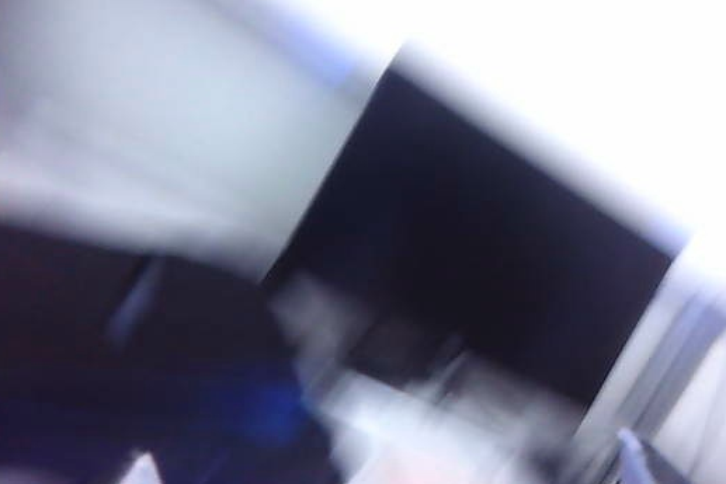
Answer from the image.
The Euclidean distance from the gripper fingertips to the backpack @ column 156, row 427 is 40.3 cm.
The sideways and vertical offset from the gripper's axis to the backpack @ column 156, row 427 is 19.0 cm to the left and 26.4 cm down.
